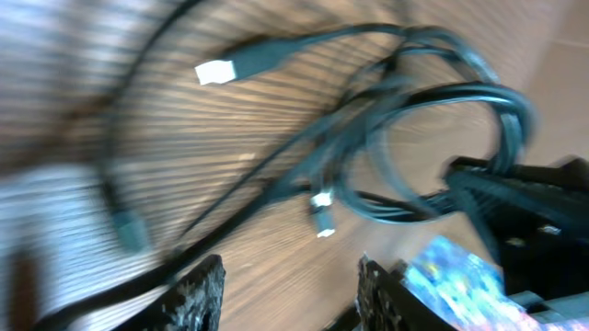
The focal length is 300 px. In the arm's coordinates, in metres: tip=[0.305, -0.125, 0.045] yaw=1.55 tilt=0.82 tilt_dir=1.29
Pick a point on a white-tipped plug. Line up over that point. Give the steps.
White-tipped plug: pixel (216, 71)
Going straight down, the gripper lands at: (195, 187)
Error right in the picture ≈ 0.017 m
Error up in the picture ≈ 0.046 m
Picture right, in the arm's axes = (cos(yaw), sin(yaw)) = (cos(1.55), sin(1.55)) = (0.021, 1.000)
Picture up, in the arm's axes = (-sin(yaw), cos(yaw)) = (-1.000, 0.021)
Move = error right · picture right + error up · picture up = 0.017 · (0.021, 1.000) + 0.046 · (-1.000, 0.021) = (-0.046, 0.018) m
New position = tip + move = (0.305, -0.125) + (-0.046, 0.018) = (0.259, -0.107) m
Distance to move = √((-0.046)² + 0.018²) = 0.049 m
Lined up to begin with (within 0.02 m)? 0.049 ≥ 0.02, so no
